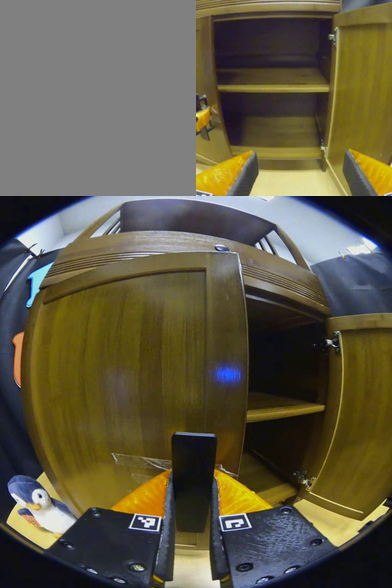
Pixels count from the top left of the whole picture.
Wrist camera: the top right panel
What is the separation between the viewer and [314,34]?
0.762m

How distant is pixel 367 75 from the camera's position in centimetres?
27.3

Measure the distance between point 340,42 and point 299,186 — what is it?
1.821 feet

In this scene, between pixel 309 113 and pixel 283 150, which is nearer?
pixel 283 150

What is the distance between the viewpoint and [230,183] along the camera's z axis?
10.0 centimetres

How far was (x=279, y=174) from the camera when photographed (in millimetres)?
623

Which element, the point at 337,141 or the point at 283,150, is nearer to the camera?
the point at 337,141

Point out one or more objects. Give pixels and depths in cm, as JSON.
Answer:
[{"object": "shelf", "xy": [274, 79], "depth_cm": 57.3}]

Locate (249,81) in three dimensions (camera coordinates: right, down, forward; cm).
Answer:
(-14.7, -6.1, 55.3)

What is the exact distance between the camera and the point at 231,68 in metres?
0.744

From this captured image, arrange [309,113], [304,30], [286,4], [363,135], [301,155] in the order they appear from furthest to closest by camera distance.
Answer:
[309,113] > [304,30] > [301,155] > [286,4] > [363,135]

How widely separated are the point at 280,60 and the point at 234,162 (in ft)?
2.390

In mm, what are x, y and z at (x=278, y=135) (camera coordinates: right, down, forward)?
(-69, 186, 738)

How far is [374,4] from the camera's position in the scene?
2.872ft

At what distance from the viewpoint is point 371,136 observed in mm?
267

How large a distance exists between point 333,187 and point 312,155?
16.0 cm

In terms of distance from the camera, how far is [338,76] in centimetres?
43.0

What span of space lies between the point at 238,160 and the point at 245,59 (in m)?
0.744
